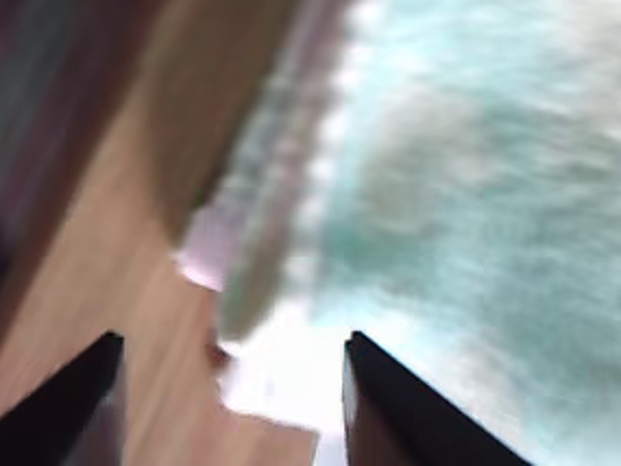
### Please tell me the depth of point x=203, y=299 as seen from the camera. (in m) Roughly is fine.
The camera is 0.17m from point x=203, y=299.

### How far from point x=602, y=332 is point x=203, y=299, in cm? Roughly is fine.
About 7cm, straight-line.

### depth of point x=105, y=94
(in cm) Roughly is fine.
Estimated at 16cm.

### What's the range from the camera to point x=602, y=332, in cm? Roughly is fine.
It's about 18cm away.

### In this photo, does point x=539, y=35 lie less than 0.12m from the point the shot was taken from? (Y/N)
N.

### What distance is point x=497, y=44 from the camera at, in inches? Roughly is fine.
The camera is 7in from point x=497, y=44.

